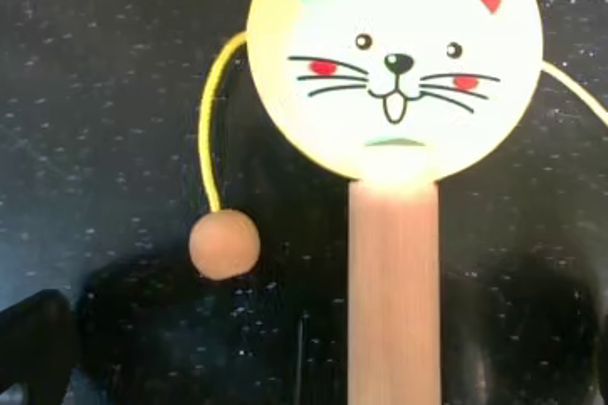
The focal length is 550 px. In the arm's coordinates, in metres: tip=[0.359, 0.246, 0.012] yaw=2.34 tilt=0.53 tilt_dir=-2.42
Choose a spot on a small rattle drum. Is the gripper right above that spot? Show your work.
Small rattle drum: pixel (393, 42)
Going straight down, the gripper lands at: (338, 306)
Gap right in the picture ≈ 0.007 m
Gap up in the picture ≈ 0.046 m
Picture right, in the arm's axes = (cos(yaw), sin(yaw)) = (cos(2.34), sin(2.34)) = (-0.696, 0.718)
Picture up, in the arm's axes = (-sin(yaw), cos(yaw)) = (-0.718, -0.696)
Move = gap right · picture right + gap up · picture up = 0.007 · (-0.696, 0.718) + 0.046 · (-0.718, -0.696) = (-0.038, -0.027) m
Goal = tip + move = (0.359, 0.246) + (-0.038, -0.027) = (0.321, 0.219) m
Length of the move = √((-0.038)² + (-0.027)²) = 0.047 m
Lined up (within 0.02 m)? 0.047 ≥ 0.02, so no
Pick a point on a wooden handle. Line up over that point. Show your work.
Wooden handle: pixel (393, 301)
Going straight down, the gripper lands at: (338, 306)
Gap right in the picture ≈ 0.008 m
Gap up in the picture ≈ 0.005 m
Picture right, in the arm's axes = (cos(yaw), sin(yaw)) = (cos(2.34), sin(2.34)) = (-0.696, 0.718)
Picture up, in the arm's axes = (-sin(yaw), cos(yaw)) = (-0.718, -0.696)
Move = gap right · picture right + gap up · picture up = 0.008 · (-0.696, 0.718) + 0.005 · (-0.718, -0.696) = (-0.009, 0.002) m
Goal = tip + move = (0.359, 0.246) + (-0.009, 0.002) = (0.350, 0.248) m
Length of the move = √((-0.009)² + 0.002²) = 0.009 m
Lined up before the move (within 0.02 m)? 0.009 < 0.02, so yes
